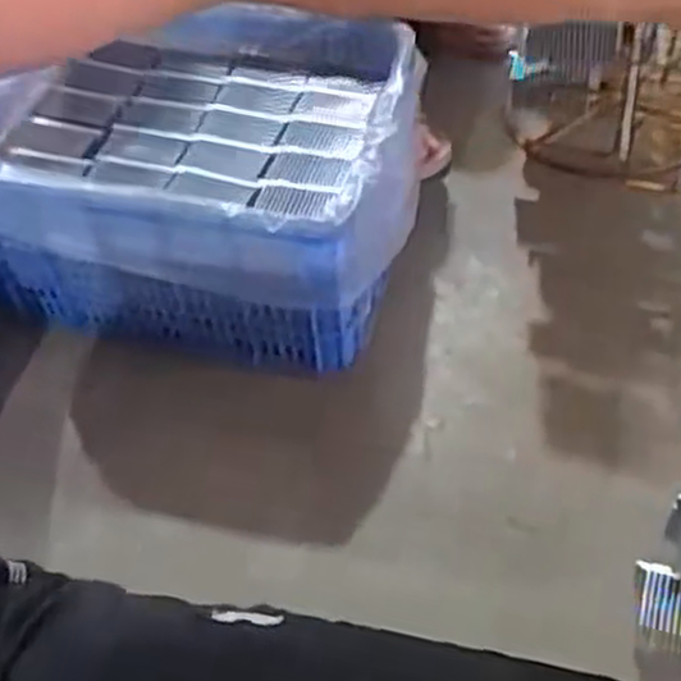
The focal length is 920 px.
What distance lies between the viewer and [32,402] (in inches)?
41.51

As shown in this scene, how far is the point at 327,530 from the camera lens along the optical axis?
3.223 feet

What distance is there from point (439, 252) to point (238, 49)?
1.189 feet

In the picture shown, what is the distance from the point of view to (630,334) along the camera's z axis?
108.0 cm

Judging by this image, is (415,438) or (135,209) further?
(415,438)

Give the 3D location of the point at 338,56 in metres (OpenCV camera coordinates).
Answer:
(-0.002, -0.341, 1.089)

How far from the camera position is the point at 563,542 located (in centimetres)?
92.7

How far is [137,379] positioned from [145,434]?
2.76 inches

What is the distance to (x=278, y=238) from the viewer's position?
90.0 centimetres

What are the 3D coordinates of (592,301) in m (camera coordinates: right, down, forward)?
(0.304, -0.048, 1.117)

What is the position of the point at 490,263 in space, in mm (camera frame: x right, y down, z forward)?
(193, -100, 1183)

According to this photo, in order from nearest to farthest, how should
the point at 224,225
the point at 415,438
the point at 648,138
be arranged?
the point at 224,225, the point at 415,438, the point at 648,138

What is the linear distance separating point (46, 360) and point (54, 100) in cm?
31.9

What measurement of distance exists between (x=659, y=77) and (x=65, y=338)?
77.5 centimetres

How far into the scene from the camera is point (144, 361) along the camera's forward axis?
1084 mm

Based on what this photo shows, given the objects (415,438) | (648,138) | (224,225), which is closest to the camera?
(224,225)

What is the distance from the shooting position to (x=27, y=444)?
102.2 centimetres

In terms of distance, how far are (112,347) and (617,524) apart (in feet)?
1.957

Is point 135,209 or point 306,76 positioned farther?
point 306,76

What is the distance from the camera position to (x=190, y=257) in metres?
0.963

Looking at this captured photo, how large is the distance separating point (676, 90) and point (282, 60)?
1.606ft

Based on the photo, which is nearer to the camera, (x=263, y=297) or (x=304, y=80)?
(x=263, y=297)

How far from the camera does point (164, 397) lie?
106.0 centimetres
